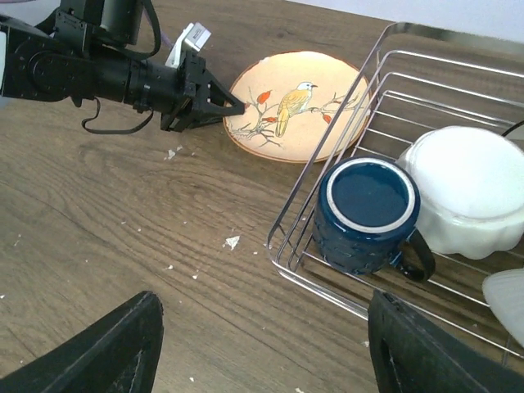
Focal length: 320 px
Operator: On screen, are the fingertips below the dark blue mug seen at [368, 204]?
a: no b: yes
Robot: b
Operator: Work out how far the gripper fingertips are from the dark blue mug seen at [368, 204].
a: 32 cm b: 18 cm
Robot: b
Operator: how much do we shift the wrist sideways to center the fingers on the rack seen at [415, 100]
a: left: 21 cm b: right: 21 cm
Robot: b
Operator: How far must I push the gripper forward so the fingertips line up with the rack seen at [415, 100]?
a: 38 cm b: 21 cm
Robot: a
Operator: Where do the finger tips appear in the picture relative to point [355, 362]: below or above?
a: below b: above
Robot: b
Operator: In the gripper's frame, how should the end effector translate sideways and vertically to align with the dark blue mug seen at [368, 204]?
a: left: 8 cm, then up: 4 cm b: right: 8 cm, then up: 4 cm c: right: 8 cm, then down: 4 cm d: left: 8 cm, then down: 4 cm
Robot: c
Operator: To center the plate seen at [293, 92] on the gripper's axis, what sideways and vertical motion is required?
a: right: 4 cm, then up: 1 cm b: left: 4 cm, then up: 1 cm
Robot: a
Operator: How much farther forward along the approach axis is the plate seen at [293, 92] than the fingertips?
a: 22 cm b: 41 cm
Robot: b
